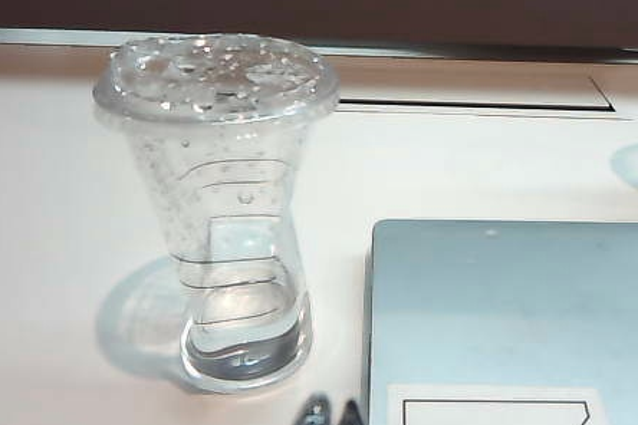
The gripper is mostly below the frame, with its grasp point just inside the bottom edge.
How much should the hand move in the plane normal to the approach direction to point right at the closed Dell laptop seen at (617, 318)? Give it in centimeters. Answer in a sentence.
Go 11.8 centimeters right and 15.1 centimeters down.
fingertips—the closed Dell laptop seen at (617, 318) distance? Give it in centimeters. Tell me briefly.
Something like 26.8 centimeters.
